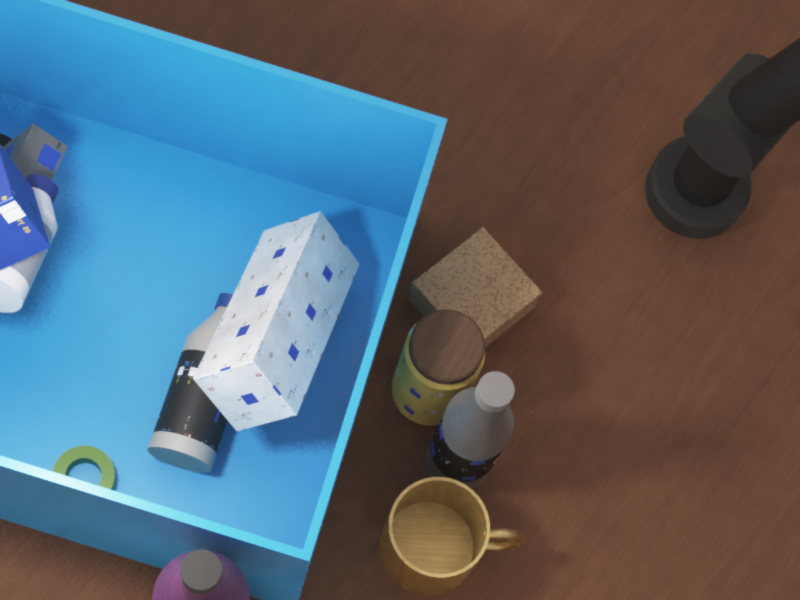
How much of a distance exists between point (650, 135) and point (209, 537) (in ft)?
2.14

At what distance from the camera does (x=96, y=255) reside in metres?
1.72

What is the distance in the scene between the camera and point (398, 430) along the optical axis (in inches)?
66.59

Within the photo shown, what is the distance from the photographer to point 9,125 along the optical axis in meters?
1.75

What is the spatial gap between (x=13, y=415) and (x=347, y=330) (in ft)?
1.04

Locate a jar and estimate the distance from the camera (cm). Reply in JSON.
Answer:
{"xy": [437, 364], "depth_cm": 156.8}

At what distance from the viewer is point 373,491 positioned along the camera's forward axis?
5.478 feet

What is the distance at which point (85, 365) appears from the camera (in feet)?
5.51

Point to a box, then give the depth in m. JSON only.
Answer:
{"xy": [277, 323], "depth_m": 1.562}

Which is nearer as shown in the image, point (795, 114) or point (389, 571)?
point (795, 114)

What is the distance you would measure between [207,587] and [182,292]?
44.8 centimetres

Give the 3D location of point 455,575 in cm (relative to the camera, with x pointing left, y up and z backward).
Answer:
(-4.8, -23.6, -156.4)

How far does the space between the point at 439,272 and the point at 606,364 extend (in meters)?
0.18

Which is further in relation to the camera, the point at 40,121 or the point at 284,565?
the point at 40,121

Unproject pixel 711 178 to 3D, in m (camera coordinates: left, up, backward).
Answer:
(-0.291, 0.113, -1.700)

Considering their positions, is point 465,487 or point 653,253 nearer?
point 465,487

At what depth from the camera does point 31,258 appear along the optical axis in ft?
5.00

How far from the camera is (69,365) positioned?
167.7 centimetres

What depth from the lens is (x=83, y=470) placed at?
5.398ft
